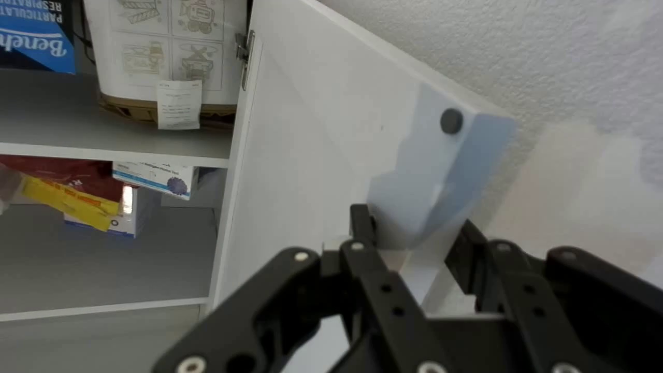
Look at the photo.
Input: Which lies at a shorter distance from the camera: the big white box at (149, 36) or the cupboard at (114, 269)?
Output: Closer: the big white box
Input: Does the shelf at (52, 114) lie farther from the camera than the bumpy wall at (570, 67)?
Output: yes
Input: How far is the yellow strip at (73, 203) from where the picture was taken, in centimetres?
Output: Somewhere near 60 centimetres.
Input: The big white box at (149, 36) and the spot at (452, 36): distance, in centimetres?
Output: Best guess: 36 centimetres.
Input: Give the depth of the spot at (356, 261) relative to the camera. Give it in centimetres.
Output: Maybe 12 centimetres.
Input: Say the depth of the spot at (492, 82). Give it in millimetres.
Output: I'd say 222 millimetres.
